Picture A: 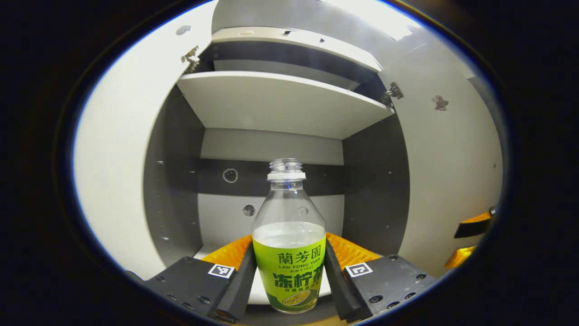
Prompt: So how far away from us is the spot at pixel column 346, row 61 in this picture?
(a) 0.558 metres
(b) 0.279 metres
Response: b

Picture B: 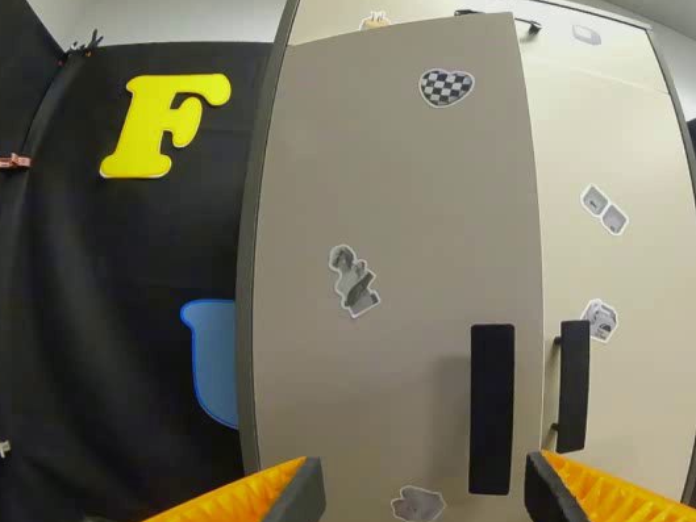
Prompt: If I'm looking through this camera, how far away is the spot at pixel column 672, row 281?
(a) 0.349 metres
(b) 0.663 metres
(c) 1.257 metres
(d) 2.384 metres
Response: a

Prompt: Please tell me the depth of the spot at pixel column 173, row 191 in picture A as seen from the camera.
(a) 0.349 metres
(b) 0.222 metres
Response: b

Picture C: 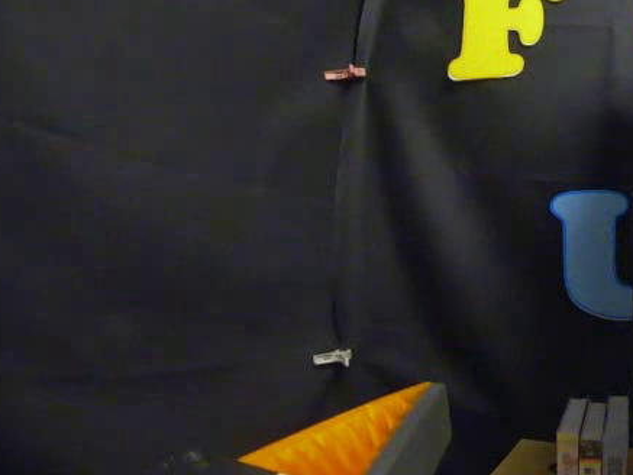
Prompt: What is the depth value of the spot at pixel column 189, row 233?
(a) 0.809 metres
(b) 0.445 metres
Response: a

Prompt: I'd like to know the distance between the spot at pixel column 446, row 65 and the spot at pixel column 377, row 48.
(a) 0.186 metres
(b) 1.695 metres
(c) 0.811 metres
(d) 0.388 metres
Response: a

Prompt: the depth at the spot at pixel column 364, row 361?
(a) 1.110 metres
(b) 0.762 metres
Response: a

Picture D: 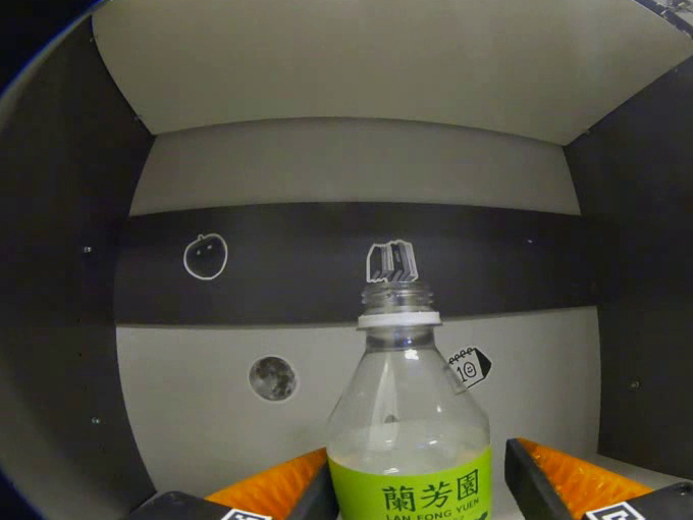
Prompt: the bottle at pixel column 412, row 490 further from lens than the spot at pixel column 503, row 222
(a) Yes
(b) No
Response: b

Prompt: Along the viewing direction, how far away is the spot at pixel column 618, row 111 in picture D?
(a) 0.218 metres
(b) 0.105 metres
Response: a

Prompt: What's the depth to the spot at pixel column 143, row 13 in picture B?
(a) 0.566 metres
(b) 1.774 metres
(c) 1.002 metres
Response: c

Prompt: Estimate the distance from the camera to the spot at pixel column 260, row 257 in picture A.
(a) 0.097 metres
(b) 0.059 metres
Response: a

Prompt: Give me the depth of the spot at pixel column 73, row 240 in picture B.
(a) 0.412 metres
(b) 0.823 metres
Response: b

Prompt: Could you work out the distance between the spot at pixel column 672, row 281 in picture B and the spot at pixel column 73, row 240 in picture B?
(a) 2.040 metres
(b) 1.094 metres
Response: b

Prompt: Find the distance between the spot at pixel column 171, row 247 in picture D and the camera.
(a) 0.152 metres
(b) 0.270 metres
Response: b

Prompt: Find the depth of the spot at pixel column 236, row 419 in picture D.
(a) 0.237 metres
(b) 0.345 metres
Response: a

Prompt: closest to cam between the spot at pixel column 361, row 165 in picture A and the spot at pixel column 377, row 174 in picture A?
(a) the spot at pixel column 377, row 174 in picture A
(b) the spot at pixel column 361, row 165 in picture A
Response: a

